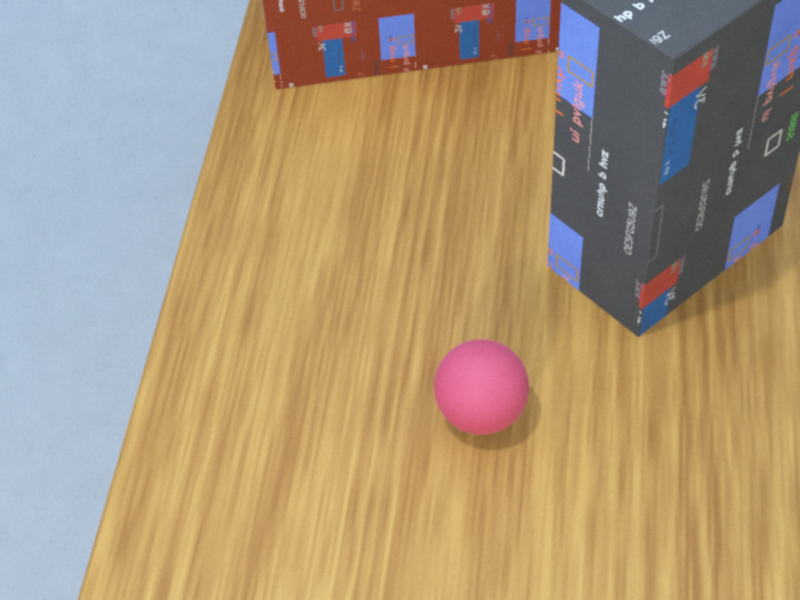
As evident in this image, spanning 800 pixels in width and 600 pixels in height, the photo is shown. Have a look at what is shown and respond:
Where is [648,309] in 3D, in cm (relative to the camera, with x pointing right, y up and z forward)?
(10.8, -0.4, 66.1)

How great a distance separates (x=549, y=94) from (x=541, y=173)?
2.22 inches

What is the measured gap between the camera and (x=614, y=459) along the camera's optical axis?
632 mm

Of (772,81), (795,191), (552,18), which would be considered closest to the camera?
(772,81)

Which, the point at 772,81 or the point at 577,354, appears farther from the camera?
the point at 577,354

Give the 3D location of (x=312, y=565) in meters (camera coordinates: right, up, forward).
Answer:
(-0.035, -0.106, 0.606)

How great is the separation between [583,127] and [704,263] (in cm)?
10.0

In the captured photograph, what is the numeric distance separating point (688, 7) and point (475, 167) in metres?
0.198

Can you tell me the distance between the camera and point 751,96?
606 millimetres

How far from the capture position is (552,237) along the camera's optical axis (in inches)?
26.85

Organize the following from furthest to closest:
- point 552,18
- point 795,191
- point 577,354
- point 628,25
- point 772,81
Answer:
point 552,18, point 795,191, point 577,354, point 772,81, point 628,25

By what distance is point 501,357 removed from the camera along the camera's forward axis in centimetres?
62.0

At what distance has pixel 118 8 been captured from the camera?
73.76 inches

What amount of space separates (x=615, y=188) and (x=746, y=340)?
0.336ft

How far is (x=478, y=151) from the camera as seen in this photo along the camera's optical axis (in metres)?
0.750

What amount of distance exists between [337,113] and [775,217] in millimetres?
225

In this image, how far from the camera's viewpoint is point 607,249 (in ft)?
2.137

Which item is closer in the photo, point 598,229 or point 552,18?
point 598,229

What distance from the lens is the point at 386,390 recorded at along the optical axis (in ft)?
2.162

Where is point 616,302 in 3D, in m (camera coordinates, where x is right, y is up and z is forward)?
(0.096, -0.001, 0.669)

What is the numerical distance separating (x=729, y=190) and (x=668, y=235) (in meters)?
0.038

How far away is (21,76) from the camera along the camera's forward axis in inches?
70.89

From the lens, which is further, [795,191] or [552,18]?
[552,18]
